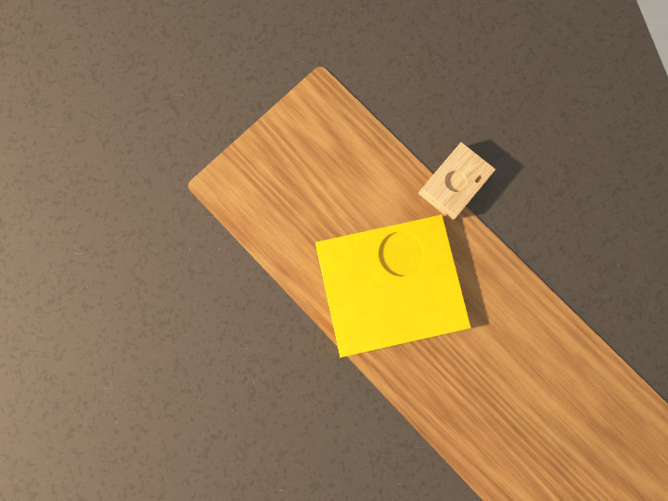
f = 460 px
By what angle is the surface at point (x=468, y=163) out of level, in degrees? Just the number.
0

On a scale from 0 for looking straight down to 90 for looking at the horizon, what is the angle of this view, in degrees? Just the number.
8

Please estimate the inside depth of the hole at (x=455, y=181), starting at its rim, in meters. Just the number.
0.004

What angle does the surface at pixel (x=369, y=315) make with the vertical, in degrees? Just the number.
90

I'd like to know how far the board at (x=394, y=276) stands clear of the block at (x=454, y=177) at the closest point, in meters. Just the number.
0.006

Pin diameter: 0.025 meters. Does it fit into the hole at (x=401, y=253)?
yep

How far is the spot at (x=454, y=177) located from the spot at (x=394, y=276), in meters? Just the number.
0.129

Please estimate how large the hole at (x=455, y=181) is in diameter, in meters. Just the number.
0.025

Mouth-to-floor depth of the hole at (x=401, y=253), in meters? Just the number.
0.004

